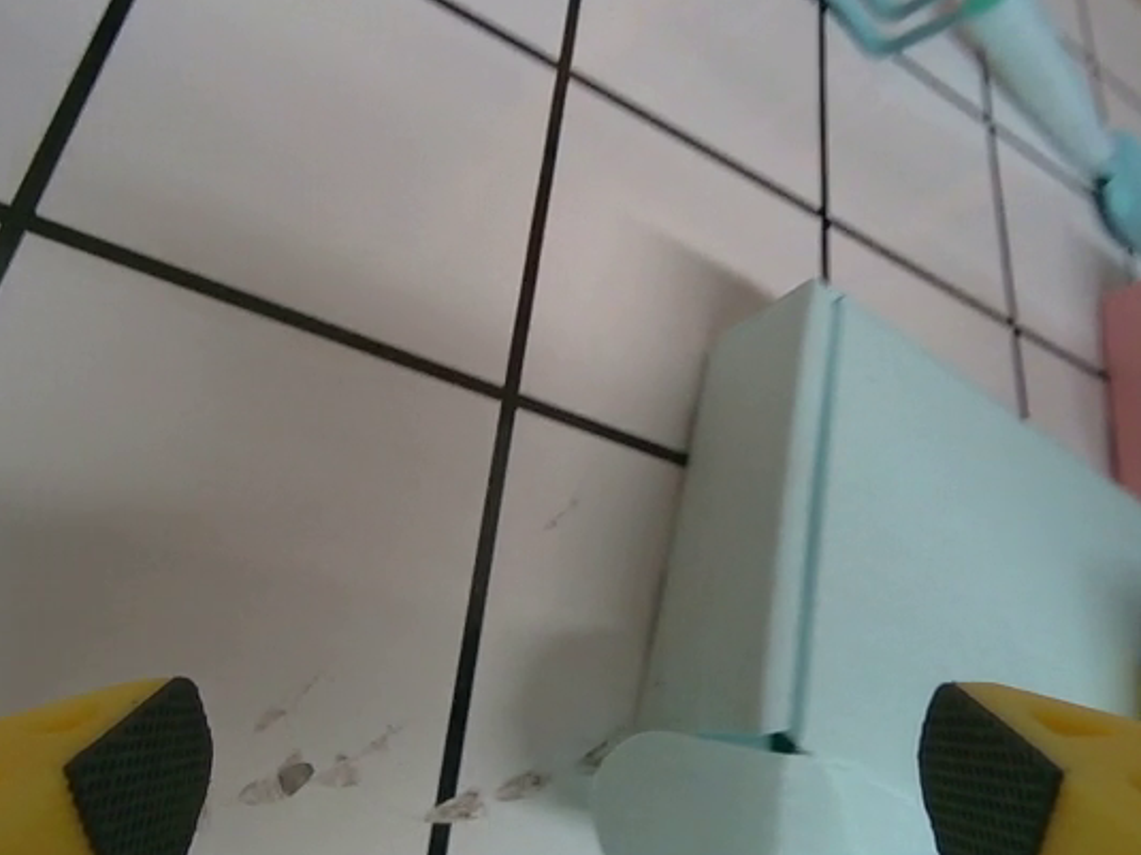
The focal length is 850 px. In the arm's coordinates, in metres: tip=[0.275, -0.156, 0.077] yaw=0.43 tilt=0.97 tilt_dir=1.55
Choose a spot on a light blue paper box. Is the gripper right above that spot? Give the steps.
Light blue paper box: pixel (898, 517)
Spot straight below the gripper: (350, 729)
Offset right in the picture ≈ 0.102 m
Offset up in the picture ≈ 0.042 m
Picture right, in the arm's axes = (cos(yaw), sin(yaw)) = (cos(0.43), sin(0.43)) = (0.909, 0.417)
Picture up, in the arm's axes = (-sin(yaw), cos(yaw)) = (-0.417, 0.909)
Move = offset right × picture right + offset up × picture up = 0.102 × (0.909, 0.417) + 0.042 × (-0.417, 0.909) = (0.075, 0.081) m
New position = tip + move = (0.275, -0.156) + (0.075, 0.081) = (0.350, -0.075) m
Distance to move = √(0.075² + 0.081²) = 0.110 m
Lined up (within 0.02 m)? 0.110 ≥ 0.02, so no
